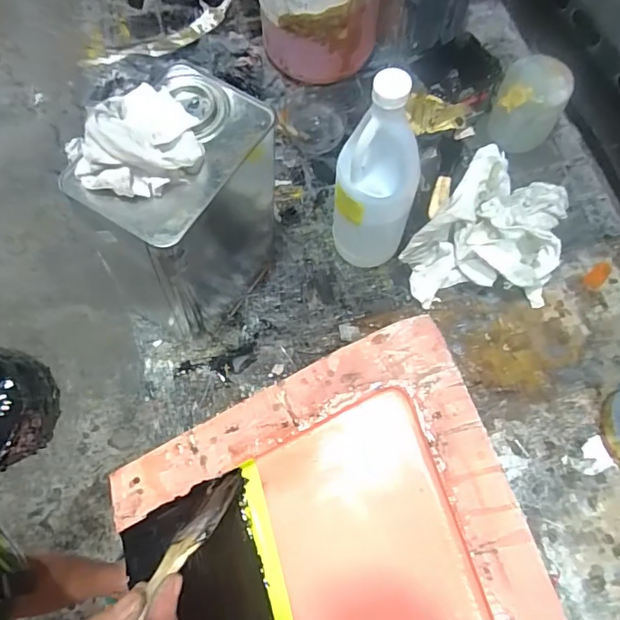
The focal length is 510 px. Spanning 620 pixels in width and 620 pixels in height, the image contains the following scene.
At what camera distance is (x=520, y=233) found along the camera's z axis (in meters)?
0.520

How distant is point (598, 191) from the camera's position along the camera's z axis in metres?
0.655

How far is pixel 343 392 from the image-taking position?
1.283ft

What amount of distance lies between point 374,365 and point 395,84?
0.216 m

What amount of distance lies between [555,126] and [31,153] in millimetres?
1457

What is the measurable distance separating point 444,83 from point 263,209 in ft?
0.989

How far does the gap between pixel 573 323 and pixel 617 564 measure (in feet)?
0.812

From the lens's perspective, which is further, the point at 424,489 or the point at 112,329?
the point at 112,329

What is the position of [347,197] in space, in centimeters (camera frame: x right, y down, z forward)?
(3.7, -11.0, 50.7)

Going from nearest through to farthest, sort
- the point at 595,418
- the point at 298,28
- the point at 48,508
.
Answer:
the point at 595,418, the point at 298,28, the point at 48,508

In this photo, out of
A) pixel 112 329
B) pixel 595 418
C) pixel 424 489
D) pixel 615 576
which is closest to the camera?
pixel 424 489

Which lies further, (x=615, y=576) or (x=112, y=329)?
(x=112, y=329)

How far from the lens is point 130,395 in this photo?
1282 millimetres

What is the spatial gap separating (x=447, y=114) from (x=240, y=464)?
0.476m

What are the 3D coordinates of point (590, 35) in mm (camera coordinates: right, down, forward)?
(724, -707, 1343)

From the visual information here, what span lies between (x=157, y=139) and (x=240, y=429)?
227 millimetres

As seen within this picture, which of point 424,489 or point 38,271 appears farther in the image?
point 38,271

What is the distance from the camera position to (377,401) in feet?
1.267

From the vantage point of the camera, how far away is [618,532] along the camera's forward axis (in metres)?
0.505

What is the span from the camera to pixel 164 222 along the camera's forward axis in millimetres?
376

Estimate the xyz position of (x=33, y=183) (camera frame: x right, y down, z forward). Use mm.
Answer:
(-801, -365, 1496)

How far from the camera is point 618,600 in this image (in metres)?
0.481

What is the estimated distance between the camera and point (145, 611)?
28.9 centimetres
